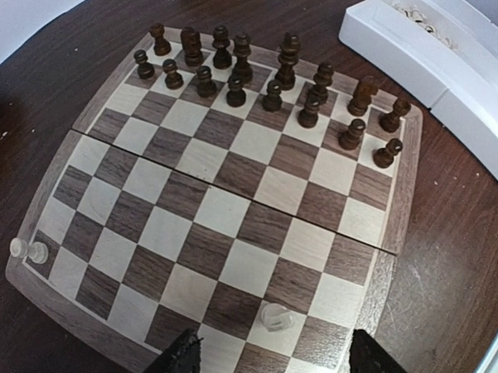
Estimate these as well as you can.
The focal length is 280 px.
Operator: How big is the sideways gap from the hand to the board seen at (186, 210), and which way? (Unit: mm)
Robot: left 60 mm
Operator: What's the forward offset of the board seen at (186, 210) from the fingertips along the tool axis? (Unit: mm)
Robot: ~100 mm
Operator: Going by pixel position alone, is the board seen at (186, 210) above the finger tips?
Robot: yes
